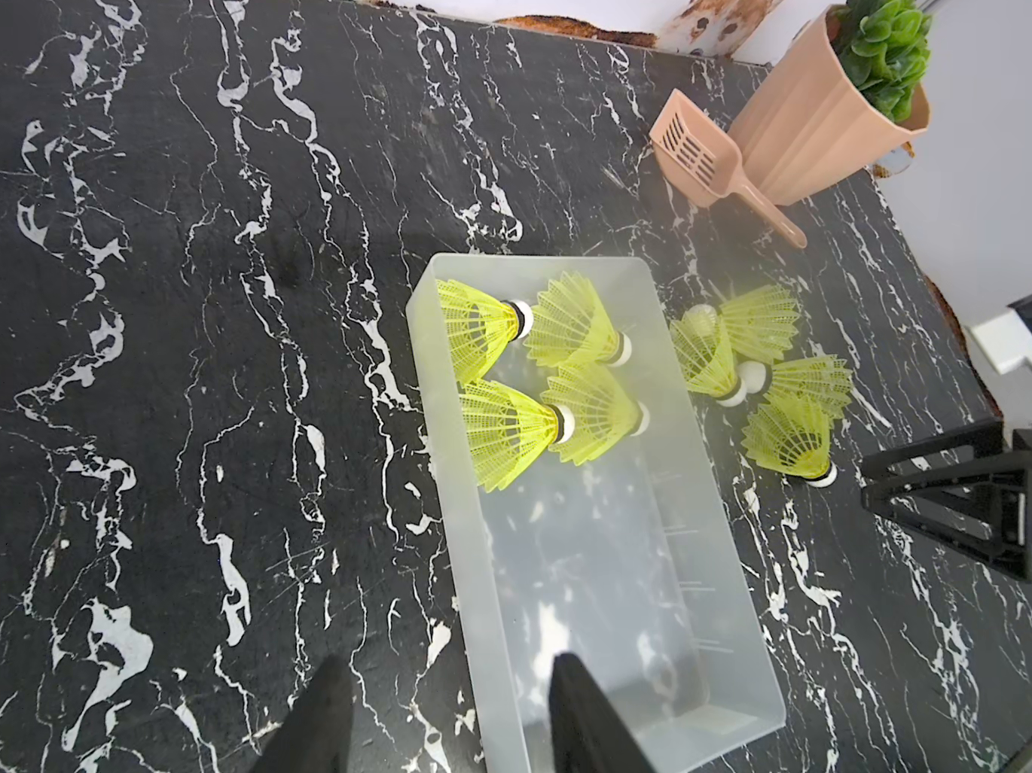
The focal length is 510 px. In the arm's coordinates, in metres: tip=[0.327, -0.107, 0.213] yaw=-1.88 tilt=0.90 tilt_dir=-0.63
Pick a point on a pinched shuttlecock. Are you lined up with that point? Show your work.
Pinched shuttlecock: pixel (488, 323)
Going straight down, the gripper lands at: (317, 631)
Offset right in the picture ≈ 0.077 m
Offset up in the picture ≈ 0.157 m
Picture right, in the arm's axes = (cos(yaw), sin(yaw)) = (cos(-1.88), sin(-1.88)) = (-0.304, -0.953)
Picture up, in the arm's axes = (-sin(yaw), cos(yaw)) = (0.953, -0.304)
Move = offset right × picture right + offset up × picture up = 0.077 × (-0.304, -0.953) + 0.157 × (0.953, -0.304) = (0.126, -0.121) m
New position = tip + move = (0.327, -0.107) + (0.126, -0.121) = (0.453, -0.228) m
Distance to move = √(0.126² + (-0.121)²) = 0.175 m
Lined up (within 0.02 m)? 0.175 ≥ 0.02, so no
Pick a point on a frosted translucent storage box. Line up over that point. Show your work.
Frosted translucent storage box: pixel (593, 558)
Going straight down, the gripper lands at: (317, 631)
Offset right in the picture ≈ 0.179 m
Offset up in the picture ≈ 0.037 m
Picture right, in the arm's axes = (cos(yaw), sin(yaw)) = (cos(-1.88), sin(-1.88)) = (-0.304, -0.953)
Picture up, in the arm's axes = (-sin(yaw), cos(yaw)) = (0.953, -0.304)
Move = offset right × picture right + offset up × picture up = 0.179 × (-0.304, -0.953) + 0.037 × (0.953, -0.304) = (-0.019, -0.182) m
New position = tip + move = (0.327, -0.107) + (-0.019, -0.182) = (0.308, -0.289) m
Distance to move = √((-0.019)² + (-0.182)²) = 0.183 m
Lined up before moving (within 0.02 m)? 0.183 ≥ 0.02, so no
